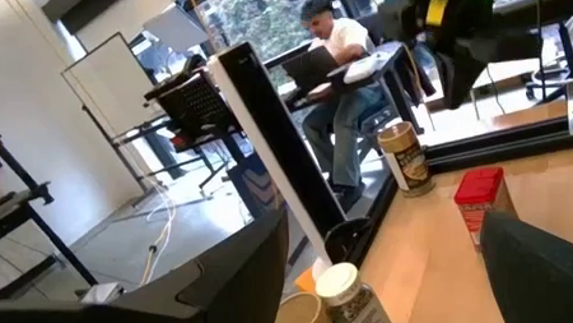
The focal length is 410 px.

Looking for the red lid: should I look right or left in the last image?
Right
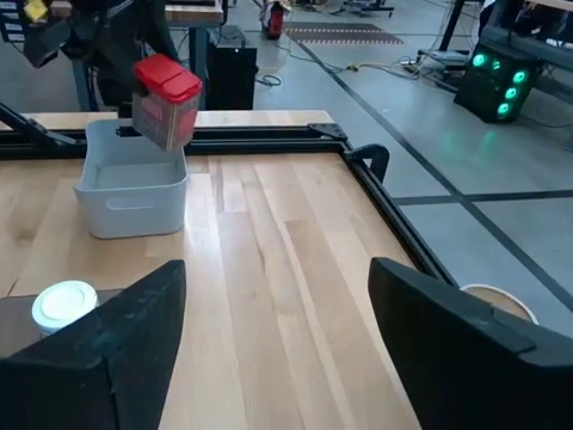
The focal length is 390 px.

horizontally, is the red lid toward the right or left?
Left
